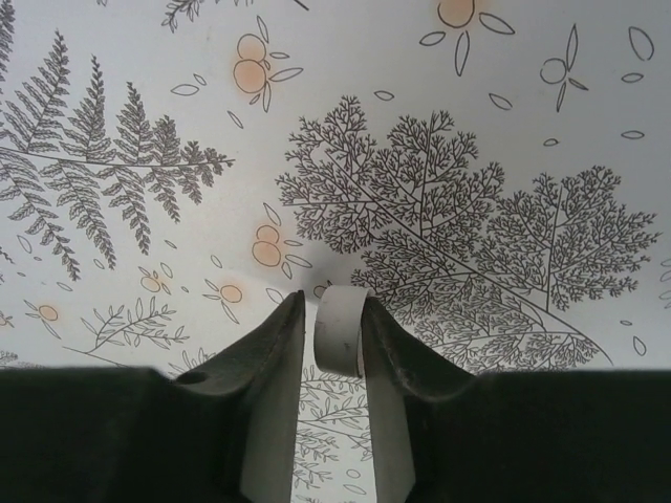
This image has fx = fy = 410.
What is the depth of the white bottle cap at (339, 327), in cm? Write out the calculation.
Real size ~ 3.0 cm
Edge pixels: (337, 373), (342, 286)
Size in the image = sqrt((342 - 337)**2 + (373 - 286)**2) = 87 px
Distance from the camera = focal length * real size / size in the image = 410 * 3.0 / 87 = 14.1 cm
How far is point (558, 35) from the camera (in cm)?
10.8
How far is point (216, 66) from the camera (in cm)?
12.5
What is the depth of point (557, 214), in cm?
12.8
